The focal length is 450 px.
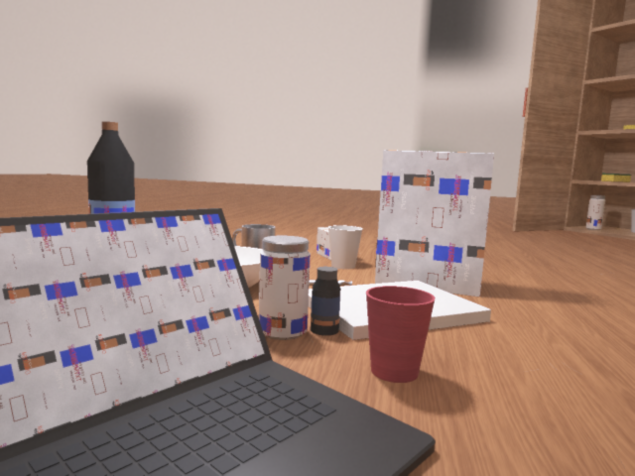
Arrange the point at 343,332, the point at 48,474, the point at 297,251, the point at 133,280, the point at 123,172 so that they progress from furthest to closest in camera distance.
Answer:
1. the point at 123,172
2. the point at 343,332
3. the point at 297,251
4. the point at 133,280
5. the point at 48,474

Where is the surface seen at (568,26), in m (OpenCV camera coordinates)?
(1.046, -0.885, 1.888)

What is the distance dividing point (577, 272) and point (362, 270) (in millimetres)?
570

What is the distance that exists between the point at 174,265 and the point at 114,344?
107 mm

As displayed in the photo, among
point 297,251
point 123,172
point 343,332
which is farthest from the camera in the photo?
point 123,172

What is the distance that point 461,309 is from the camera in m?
0.731

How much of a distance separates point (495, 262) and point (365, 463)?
1.013m

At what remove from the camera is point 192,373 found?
18.23 inches

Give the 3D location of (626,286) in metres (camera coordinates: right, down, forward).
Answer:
(0.708, 0.110, 1.035)

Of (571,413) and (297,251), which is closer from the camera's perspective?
(571,413)

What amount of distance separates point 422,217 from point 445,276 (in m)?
0.127

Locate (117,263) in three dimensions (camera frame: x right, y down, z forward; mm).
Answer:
(-202, 26, 457)

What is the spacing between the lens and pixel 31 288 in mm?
397

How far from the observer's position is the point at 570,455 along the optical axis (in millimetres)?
394

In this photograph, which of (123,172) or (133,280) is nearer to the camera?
(133,280)

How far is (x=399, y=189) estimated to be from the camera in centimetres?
91.3

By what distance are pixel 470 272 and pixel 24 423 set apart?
75.7 centimetres

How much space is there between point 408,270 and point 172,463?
66.4 centimetres

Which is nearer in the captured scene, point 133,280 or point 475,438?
point 475,438

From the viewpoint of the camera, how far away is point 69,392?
1.261 feet

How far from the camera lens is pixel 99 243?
453 millimetres

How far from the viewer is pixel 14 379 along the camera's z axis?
0.362 meters

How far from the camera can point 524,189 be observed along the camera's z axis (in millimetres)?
1928
